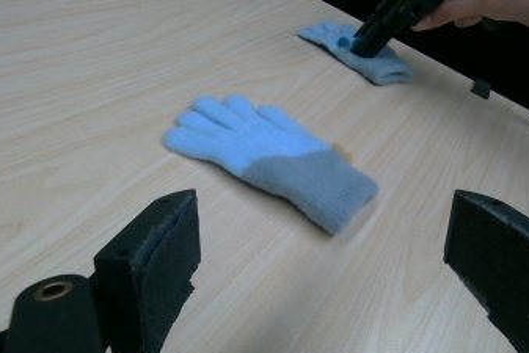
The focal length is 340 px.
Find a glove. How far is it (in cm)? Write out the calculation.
Pixel: (239, 137)
Endpoints: (188, 110), (366, 203)
Size in the image = √((366 − 188)² + (203 − 110)²) = 201 px
Actual size ≈ 13.2 cm
Depth = focal length × actual size / size in the image = 340 × 13.2 / 201 = 22.3 cm
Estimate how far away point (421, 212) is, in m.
0.233
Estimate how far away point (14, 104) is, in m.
0.200
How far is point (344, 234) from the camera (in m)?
0.202
